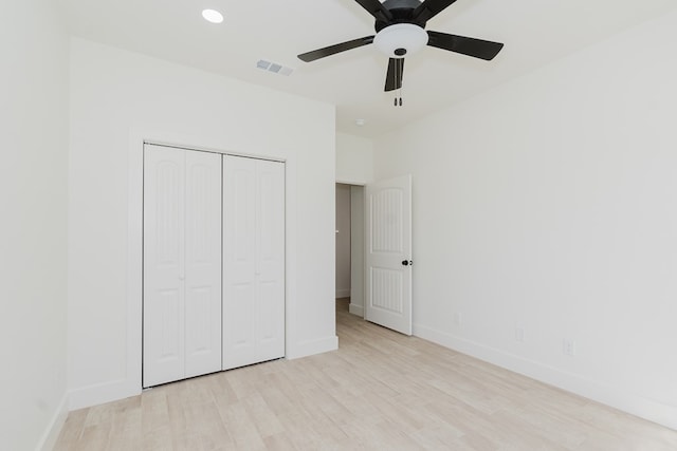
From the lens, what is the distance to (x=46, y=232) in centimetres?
196

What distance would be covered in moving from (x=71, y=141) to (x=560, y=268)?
4.10 metres

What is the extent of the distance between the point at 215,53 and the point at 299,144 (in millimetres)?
1150

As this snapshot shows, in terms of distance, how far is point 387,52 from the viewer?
194 cm

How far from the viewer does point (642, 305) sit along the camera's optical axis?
2297mm

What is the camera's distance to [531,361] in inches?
115

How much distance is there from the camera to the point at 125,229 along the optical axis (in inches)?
102

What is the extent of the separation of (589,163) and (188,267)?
11.6 ft

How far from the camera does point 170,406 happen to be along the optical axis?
7.93ft

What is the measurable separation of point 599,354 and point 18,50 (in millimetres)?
4209

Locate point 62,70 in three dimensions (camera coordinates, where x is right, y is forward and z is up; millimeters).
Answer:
(-1981, 2287, 1118)

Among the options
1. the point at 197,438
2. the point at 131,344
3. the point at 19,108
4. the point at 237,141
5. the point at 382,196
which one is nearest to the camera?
the point at 19,108

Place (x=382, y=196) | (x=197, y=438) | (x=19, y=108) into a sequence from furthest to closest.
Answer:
(x=382, y=196)
(x=197, y=438)
(x=19, y=108)

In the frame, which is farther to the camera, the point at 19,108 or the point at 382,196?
the point at 382,196

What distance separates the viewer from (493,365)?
10.4 ft

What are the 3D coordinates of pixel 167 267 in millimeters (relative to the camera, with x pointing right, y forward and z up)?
(-1495, 2783, -370)

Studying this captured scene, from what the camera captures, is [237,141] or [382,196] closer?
[237,141]

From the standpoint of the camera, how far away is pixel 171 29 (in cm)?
237

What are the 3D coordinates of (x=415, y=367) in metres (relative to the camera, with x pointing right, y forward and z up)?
(0.76, 3.13, -1.40)

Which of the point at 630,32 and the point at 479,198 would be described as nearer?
the point at 630,32

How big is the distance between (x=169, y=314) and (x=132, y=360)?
0.42 metres

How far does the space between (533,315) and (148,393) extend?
3.42 meters

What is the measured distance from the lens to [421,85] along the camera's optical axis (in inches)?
126
